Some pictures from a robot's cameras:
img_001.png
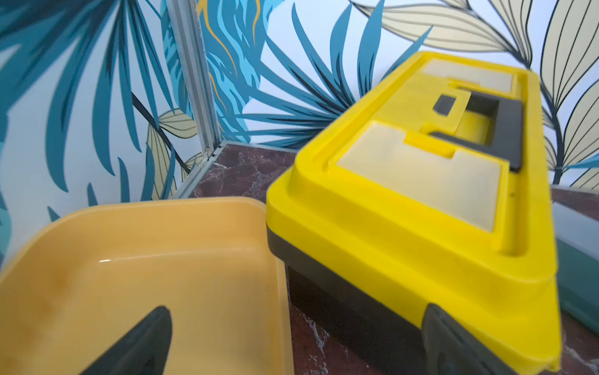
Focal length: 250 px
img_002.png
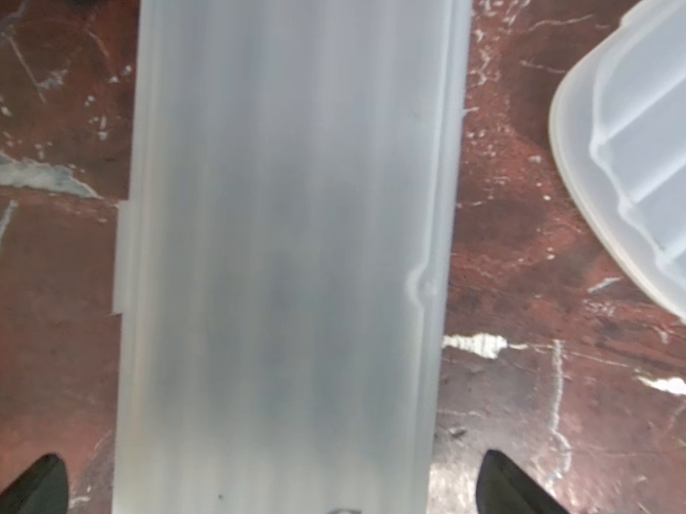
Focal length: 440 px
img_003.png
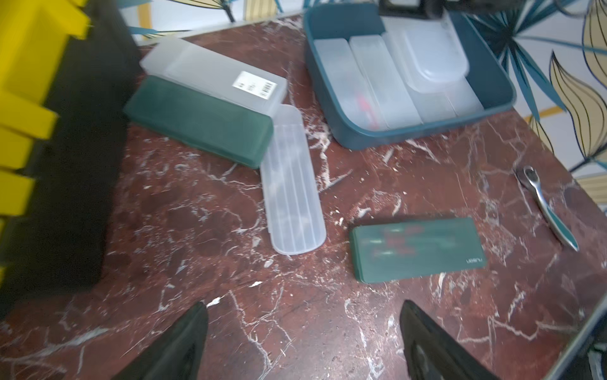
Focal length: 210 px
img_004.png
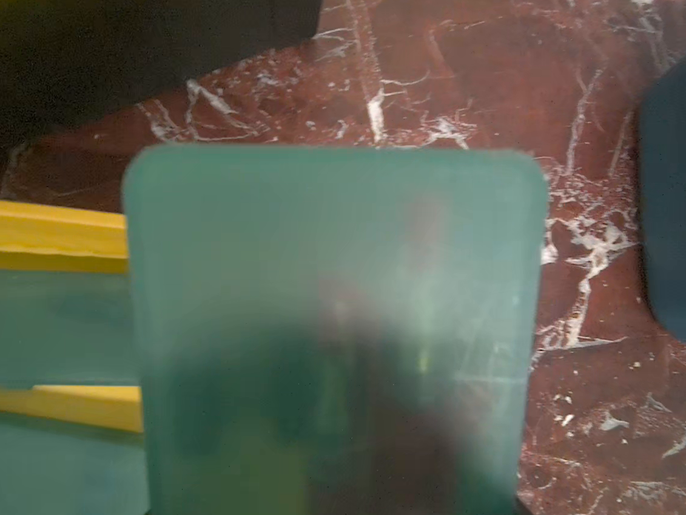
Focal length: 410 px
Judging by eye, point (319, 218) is 65 millimetres from the camera.
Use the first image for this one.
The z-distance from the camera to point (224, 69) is 456 millimetres.
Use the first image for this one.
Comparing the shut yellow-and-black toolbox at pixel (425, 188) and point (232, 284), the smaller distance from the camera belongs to the shut yellow-and-black toolbox at pixel (425, 188).
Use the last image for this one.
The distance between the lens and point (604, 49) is 392 millimetres.
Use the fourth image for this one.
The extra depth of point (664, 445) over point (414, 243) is 265 millimetres.
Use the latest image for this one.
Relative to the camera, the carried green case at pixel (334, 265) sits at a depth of 66 millimetres.
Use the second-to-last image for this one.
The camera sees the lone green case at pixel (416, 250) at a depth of 301 millimetres.
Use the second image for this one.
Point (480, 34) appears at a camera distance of 118 millimetres.
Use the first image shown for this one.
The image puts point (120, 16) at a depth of 303 millimetres.
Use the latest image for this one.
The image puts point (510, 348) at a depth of 71 millimetres.
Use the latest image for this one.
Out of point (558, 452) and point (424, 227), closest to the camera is point (424, 227).
